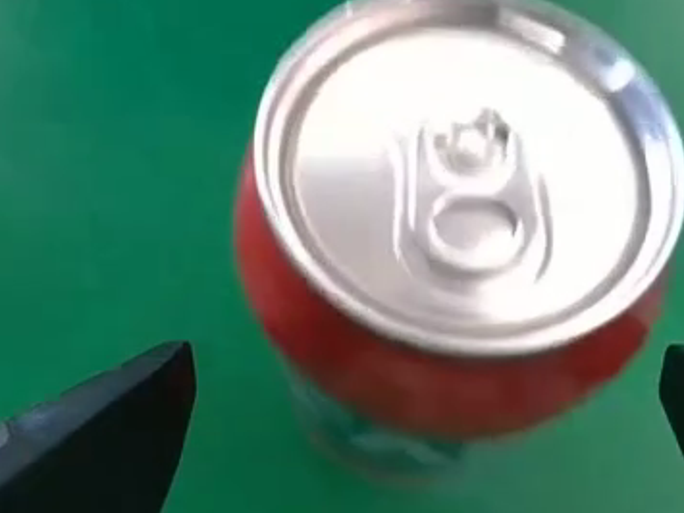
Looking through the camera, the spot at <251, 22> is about 0.25 m away.
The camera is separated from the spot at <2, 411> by 0.19 m.
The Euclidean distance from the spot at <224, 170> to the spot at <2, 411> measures 0.10 m.
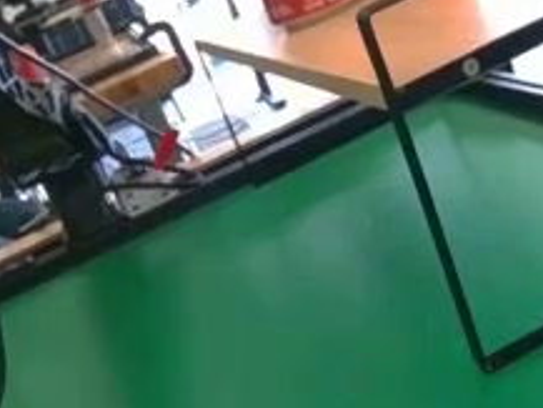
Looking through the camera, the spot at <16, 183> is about 0.71 m away.
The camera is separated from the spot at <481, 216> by 0.55 m.
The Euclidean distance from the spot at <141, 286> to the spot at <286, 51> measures 0.25 m.
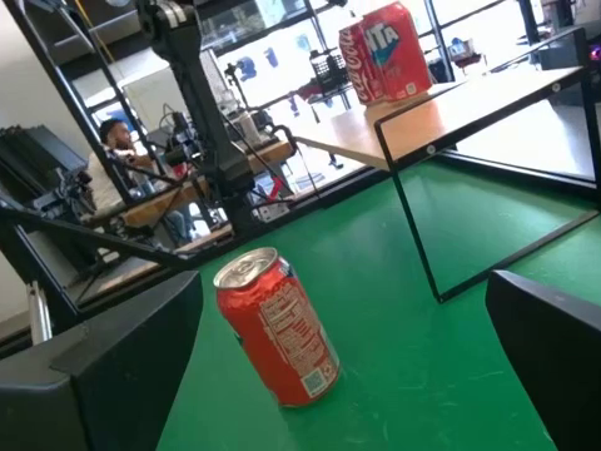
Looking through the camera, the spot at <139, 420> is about 0.08 m away.
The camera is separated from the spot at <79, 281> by 0.87 m.
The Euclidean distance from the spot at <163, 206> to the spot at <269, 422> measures 1.24 m.
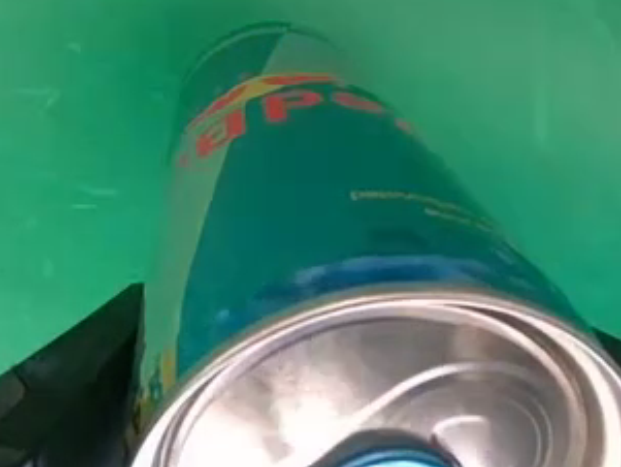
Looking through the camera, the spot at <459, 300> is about 0.07 m away.
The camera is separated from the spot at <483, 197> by 0.22 m.
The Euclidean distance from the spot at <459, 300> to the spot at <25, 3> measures 0.16 m.
